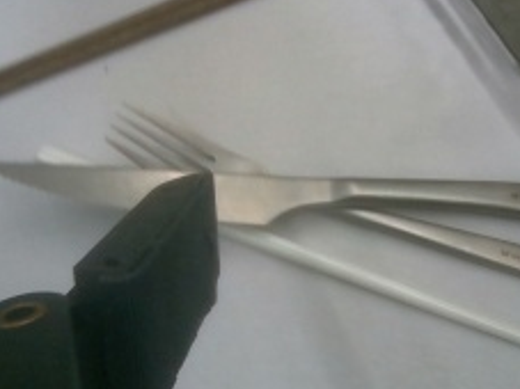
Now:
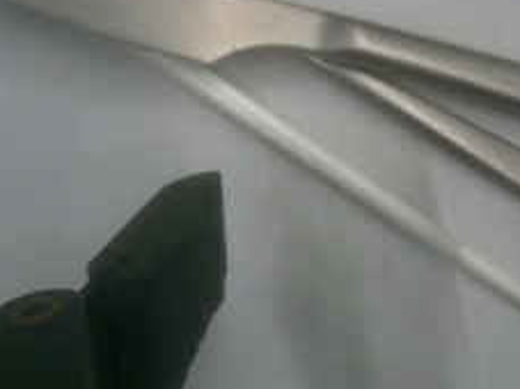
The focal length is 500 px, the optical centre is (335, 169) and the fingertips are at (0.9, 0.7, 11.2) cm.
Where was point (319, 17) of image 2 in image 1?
[326, 182]
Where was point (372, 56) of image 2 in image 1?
[364, 197]
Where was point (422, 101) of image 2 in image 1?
[405, 219]
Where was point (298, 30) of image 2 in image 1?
[316, 193]
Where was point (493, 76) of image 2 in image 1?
[445, 192]
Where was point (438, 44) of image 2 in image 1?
[404, 181]
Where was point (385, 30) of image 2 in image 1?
[369, 180]
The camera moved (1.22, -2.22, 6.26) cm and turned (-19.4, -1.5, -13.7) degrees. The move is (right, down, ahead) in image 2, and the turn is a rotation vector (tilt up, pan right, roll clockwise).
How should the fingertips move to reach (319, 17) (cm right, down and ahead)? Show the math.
Same point in image 1: (326, 182)
Lens distortion: small
Without the rotation = (326, 182) rotated by (19.4, 1.5, 13.7) degrees = (357, 8)
Parallax in x = 357 - 319 = 38 px
Pixels from centre = 357 - 335 = 22 px
Depth = (focal length · move right - pixels from centre · move ahead) / parallax = (500 · 1.22 - 22 · 6.26) / 38 = (610 - 137.72) / 38 = 472.28 / 38 = 12.4 cm
Right of the camera = (x - centre x) · depth / focal length = (319 - 335) · 12.4 / 500 = -0.4 cm
Down from the camera = (y - centre y) · depth / focal length = (17 - 169) · 12.4 / 500 = -3.8 cm
From the fingertips = (right, down, depth) - fingertips = (-0.4, -3.8, 12.4) - (0.9, 0.7, 11.2) = (-1.3, -4.5, 1.2) cm
Between the fingers? no
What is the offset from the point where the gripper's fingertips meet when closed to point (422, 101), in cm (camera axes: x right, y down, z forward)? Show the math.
Same point in image 1: (405, 219)
Lens distortion: small
Without the rotation = (405, 219) rotated by (19.4, 1.5, 13.7) degrees = (426, 66)
Parallax in y = 66 - 101 = -35 px
Pixels from centre = 66 - 169 = -103 px
Depth = (focal length · move down - pixels from centre · move ahead) / parallax = (500 · (-2.22) - (-103) · 6.26) / (-35) = (-1110 - (-644.78)) / (-35) = -465.22 / (-35) = 13.3 cm
Right of the camera = (x - centre x) · depth / focal length = (422 - 335) · 13.3 / 500 = 2.3 cm
Down from the camera = (y - centre y) · depth / focal length = (101 - 169) · 13.3 / 500 = -1.8 cm
From the fingertips = (right, down, depth) - fingertips = (2.3, -1.8, 13.3) - (0.9, 0.7, 11.2) = (1.4, -2.5, 2.1) cm
Between the fingers? no
